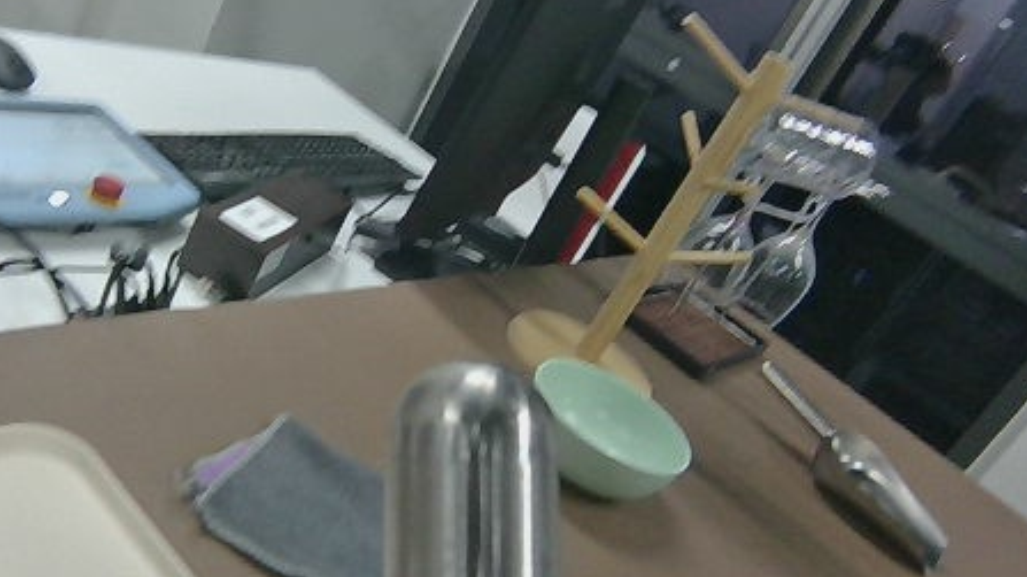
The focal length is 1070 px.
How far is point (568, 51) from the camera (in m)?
0.976
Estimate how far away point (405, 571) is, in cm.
13.1
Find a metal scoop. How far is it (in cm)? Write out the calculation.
Location: (851, 467)
Edges: (827, 493), (869, 439)
Apparent size = √((869 − 827)² + (493 − 439)²) = 68 px
Real size ≈ 5.5 cm
Distance from the camera = focal length × real size / apparent size = 1070 × 5.5 / 68 = 86.5 cm
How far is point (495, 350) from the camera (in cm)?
79.5
